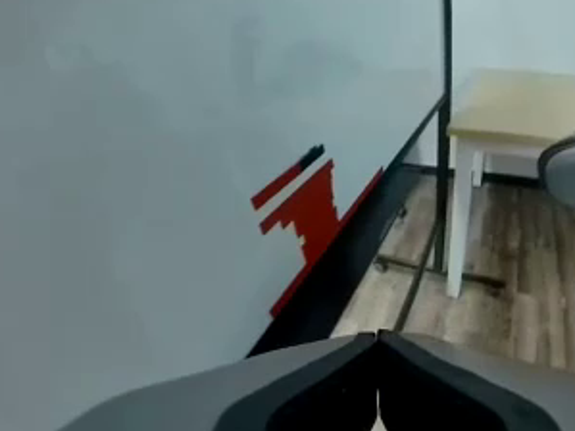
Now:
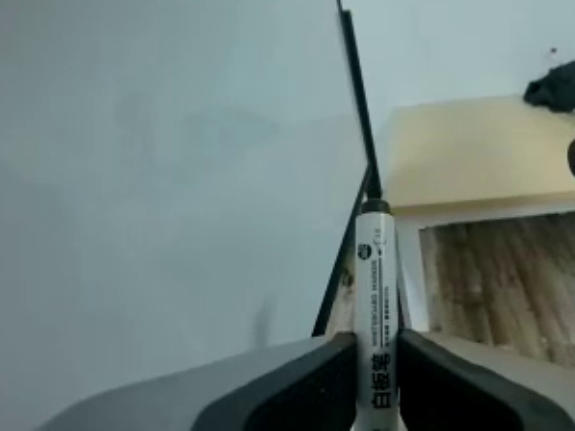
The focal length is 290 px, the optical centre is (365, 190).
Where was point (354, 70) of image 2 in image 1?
[448, 17]
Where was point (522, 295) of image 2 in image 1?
[554, 259]
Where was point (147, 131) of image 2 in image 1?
[366, 0]
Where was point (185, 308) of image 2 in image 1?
[363, 76]
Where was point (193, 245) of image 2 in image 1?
[370, 54]
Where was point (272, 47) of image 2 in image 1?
out of view
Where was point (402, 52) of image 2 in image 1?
[491, 18]
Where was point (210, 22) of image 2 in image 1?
out of view
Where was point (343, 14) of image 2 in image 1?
out of view
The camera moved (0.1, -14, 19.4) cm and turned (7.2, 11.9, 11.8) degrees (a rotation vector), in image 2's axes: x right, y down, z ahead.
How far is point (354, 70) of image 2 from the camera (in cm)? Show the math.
Same point in image 1: (448, 17)
Lens distortion: too large to triangulate
Depth: about 55.1 cm
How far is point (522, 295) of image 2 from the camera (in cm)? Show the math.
Same point in image 1: (554, 259)
Lens distortion: too large to triangulate
Depth: about 117.4 cm
